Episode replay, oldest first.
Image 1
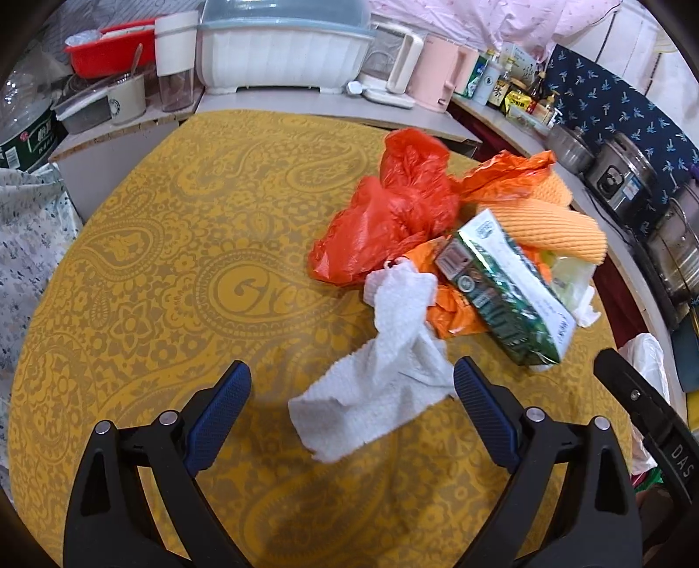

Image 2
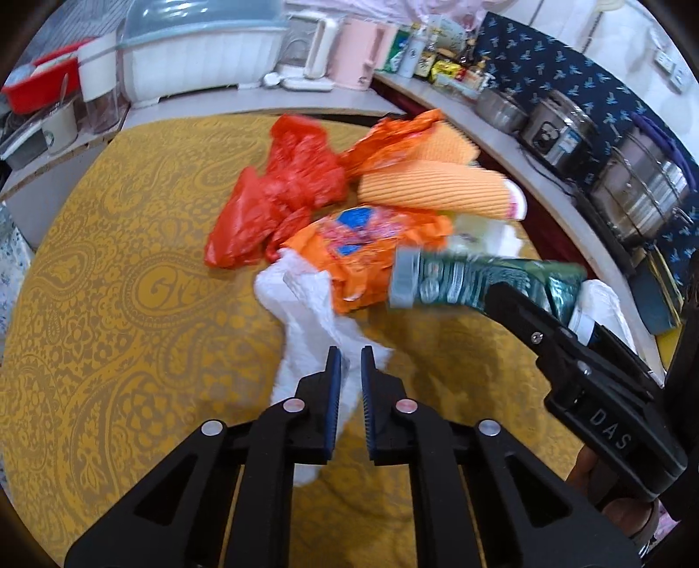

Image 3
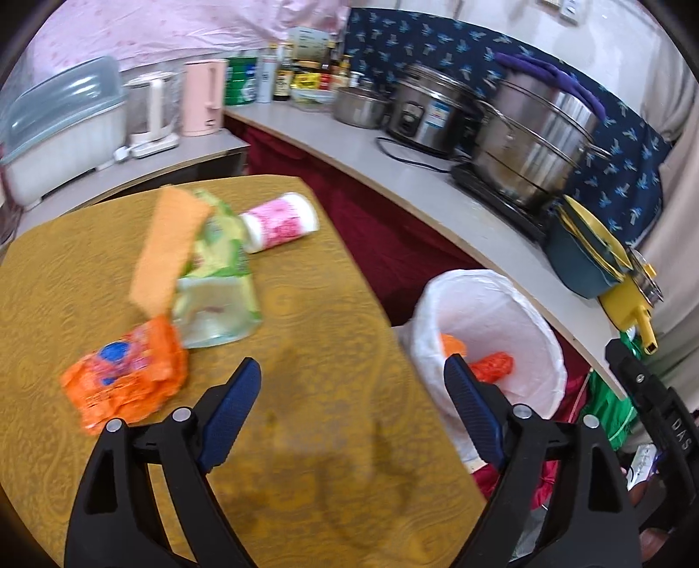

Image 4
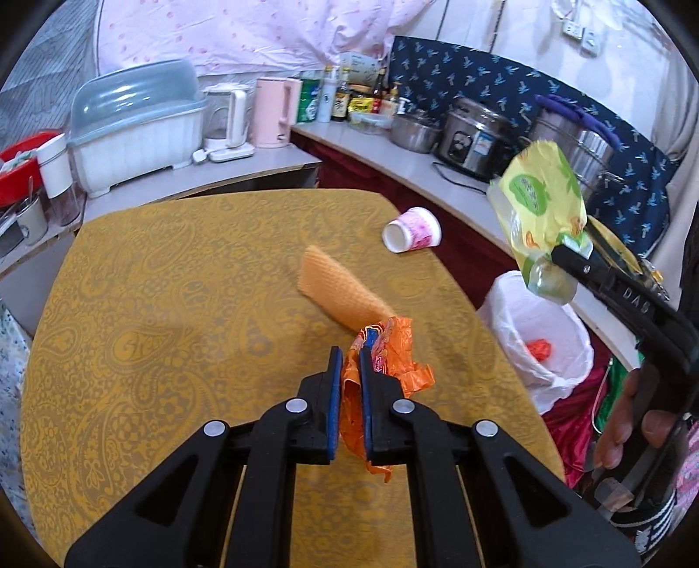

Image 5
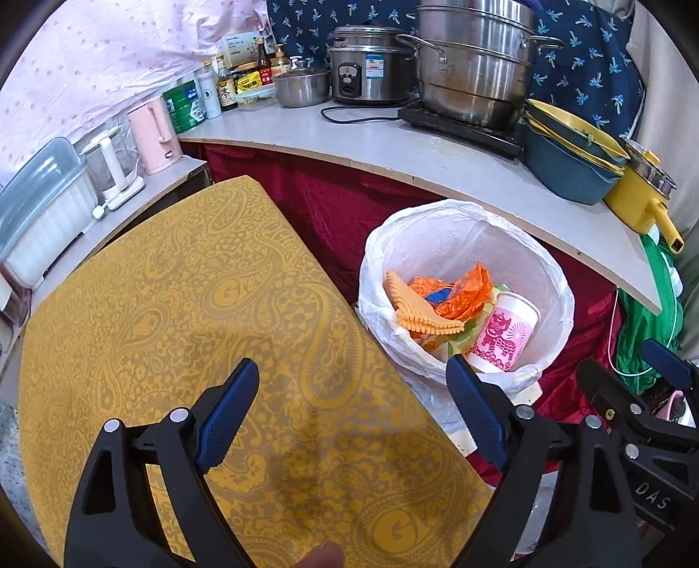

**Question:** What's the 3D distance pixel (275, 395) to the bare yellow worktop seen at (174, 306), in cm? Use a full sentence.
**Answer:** The real-world distance between pixel (275, 395) and the bare yellow worktop seen at (174, 306) is approximately 17.9 centimeters.

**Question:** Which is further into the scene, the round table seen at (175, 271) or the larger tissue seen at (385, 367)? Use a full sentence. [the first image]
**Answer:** Ranking the round table seen at (175, 271) and the larger tissue seen at (385, 367) by depth, the farther comes out as the round table.

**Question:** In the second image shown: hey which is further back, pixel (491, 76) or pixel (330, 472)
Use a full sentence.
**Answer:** Of pixel (491, 76) and pixel (330, 472), the one farther from the camera is pixel (491, 76).

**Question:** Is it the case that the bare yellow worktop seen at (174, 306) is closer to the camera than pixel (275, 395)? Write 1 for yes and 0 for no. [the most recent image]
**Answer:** 0

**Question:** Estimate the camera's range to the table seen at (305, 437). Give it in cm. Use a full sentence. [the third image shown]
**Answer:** The table seen at (305, 437) is at a depth of 20.2 centimeters.

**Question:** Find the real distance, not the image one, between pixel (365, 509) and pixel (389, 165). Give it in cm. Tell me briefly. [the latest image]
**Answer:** Straight-line distance, pixel (365, 509) to pixel (389, 165): 44.9 centimeters.

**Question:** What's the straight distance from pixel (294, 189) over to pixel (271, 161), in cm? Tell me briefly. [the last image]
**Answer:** The distance of pixel (294, 189) from pixel (271, 161) is about 10.6 centimeters.

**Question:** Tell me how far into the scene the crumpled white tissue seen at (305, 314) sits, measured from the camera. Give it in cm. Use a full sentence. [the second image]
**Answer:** The photo places the crumpled white tissue seen at (305, 314) at a depth of 18.2 centimeters.

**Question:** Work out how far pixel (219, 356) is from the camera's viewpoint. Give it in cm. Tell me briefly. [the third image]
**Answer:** In camera coordinates, pixel (219, 356) has a depth of 22.9 centimeters.

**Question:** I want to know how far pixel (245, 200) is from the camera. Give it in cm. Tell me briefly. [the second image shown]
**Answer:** Measured from the camera, pixel (245, 200) is 17.7 centimeters away.

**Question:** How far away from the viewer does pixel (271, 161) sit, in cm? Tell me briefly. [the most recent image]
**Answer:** The camera is separated from pixel (271, 161) by 64.0 centimeters.

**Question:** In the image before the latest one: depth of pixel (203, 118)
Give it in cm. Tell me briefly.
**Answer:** The range from the camera to pixel (203, 118) is 59.8 centimeters.

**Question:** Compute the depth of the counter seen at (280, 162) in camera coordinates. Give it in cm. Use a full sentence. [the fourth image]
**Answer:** Along the camera's viewing axis, the counter seen at (280, 162) is 71.4 centimeters out.

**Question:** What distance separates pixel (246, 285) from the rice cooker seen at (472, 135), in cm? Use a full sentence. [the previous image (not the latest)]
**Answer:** The actual distance between pixel (246, 285) and the rice cooker seen at (472, 135) is close to 83.2 centimeters.

